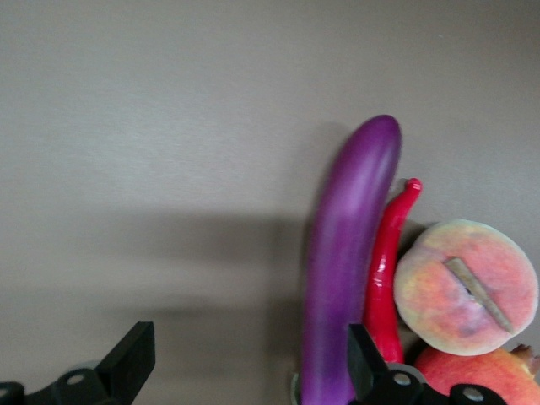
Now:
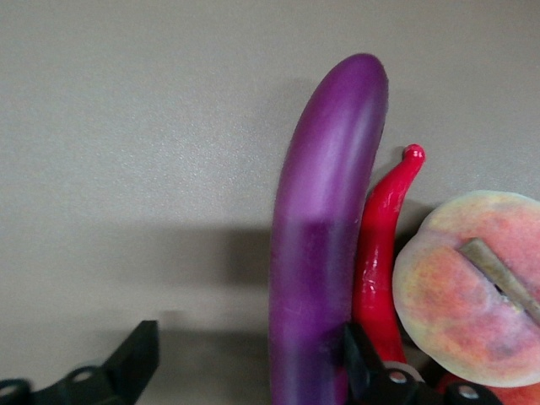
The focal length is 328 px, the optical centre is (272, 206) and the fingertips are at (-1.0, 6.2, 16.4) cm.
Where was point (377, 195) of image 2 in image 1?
[385, 216]
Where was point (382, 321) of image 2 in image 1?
[386, 310]
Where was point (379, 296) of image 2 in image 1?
[384, 291]
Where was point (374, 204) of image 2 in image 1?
[383, 223]
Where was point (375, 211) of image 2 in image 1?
[383, 228]
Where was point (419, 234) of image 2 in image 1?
[415, 248]
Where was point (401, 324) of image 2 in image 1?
[398, 312]
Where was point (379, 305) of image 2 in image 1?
[384, 297]
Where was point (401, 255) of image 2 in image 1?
[401, 262]
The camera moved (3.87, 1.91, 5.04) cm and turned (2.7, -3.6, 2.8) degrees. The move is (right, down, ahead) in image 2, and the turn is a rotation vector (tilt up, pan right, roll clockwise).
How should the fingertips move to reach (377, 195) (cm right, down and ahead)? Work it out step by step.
In image 1: (385, 216)
Lens distortion: small
Without the rotation = (385, 216) rotated by (-2.7, 3.6, -2.8) degrees = (410, 226)
Disparity in x = 410 - 377 = 33 px
Pixels from centre = 410 - 272 = 138 px
Depth = (focal length * move right - pixels from centre * move ahead) / disparity = (328 * 3.87 - 138 * 5.04) / 33 = (1269.36 - 695.52) / 33 = 573.84 / 33 = 17.4 cm
Right of the camera = (x - centre x) * depth / focal length = (377 - 272) * 17.4 / 328 = 5.6 cm
Down from the camera = (y - centre y) * depth / focal length = (195 - 206) * 17.4 / 328 = -0.6 cm
From the fingertips = (right, down, depth) - fingertips = (5.6, -0.6, 17.4) - (-1.0, 6.2, 16.4) = (6.6, -6.8, 1.0) cm
Would the fingertips close on that exact spot? no
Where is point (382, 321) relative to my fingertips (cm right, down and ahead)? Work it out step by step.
In image 1: (386, 310)
Lens distortion: small
Without the rotation = (386, 310) rotated by (-2.7, 3.6, -2.8) degrees = (417, 324)
Disparity in x = 417 - 382 = 35 px
Pixels from centre = 417 - 272 = 145 px
Depth = (focal length * move right - pixels from centre * move ahead) / disparity = (328 * 3.87 - 145 * 5.04) / 35 = (1269.36 - 730.8) / 35 = 538.56 / 35 = 15.4 cm
Right of the camera = (x - centre x) * depth / focal length = (382 - 272) * 15.4 / 328 = 5.2 cm
Down from the camera = (y - centre y) * depth / focal length = (321 - 206) * 15.4 / 328 = 5.4 cm
From the fingertips = (right, down, depth) - fingertips = (5.2, 5.4, 15.4) - (-1.0, 6.2, 16.4) = (6.2, -0.8, -1.0) cm
Would the fingertips close on that exact spot? no
